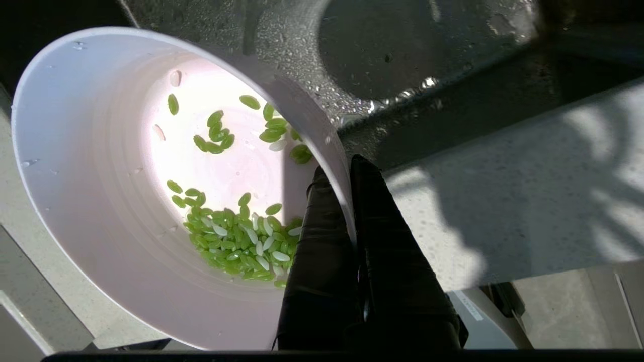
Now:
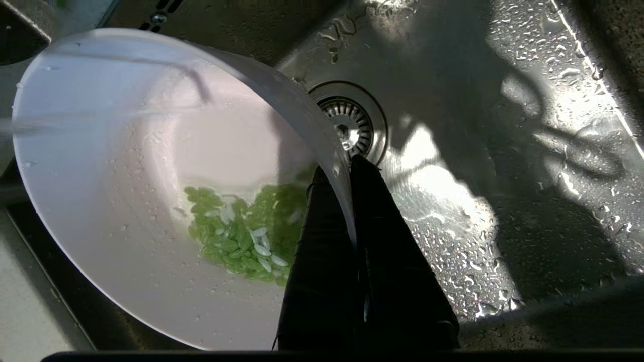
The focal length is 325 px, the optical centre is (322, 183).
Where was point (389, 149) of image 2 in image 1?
out of view
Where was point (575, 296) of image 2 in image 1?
[442, 84]
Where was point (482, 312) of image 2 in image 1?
[373, 110]
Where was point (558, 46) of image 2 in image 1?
out of view
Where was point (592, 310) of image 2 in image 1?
[453, 95]
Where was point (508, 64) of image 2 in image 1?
out of view
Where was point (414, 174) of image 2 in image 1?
out of view
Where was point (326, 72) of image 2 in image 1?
out of view
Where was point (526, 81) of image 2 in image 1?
out of view
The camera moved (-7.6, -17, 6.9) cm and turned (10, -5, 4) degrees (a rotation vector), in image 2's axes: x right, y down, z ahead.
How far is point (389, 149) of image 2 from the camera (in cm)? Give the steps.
In image 1: out of view, so can't triangulate
Depth ≈ 33.7 cm
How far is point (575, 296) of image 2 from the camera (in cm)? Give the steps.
In image 1: (442, 84)
Lens distortion: small
With the camera's turn undone = (442, 84) rotated by (-10, 5, -4) degrees = (465, 132)
Shift in y = 132 − 296 = -164 px
Pixels from centre = 132 − 183 = -51 px
Depth = (focal length × move down − pixels from centre × move ahead) ÷ shift = (325 × (-17) − (-51) × 6.9) ÷ (-164) = (-5525 − (-351.9)) ÷ (-164) = -5173.1 ÷ (-164) = 31.5 cm
